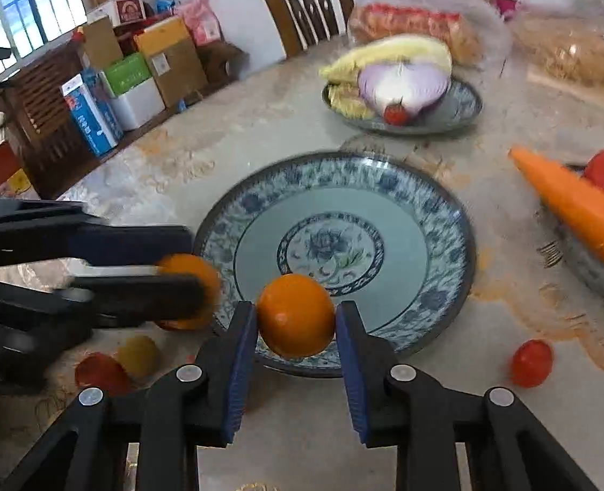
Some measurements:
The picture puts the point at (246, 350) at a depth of 3.9in.
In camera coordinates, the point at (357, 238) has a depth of 8.3in.
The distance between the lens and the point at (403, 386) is 2.9in.
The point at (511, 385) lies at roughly 5.4in from the camera.
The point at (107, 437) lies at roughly 2.3in from the camera.
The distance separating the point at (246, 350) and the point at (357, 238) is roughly 5.1in.
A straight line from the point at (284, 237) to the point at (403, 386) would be 6.2in long.
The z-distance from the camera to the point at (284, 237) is 8.8in.
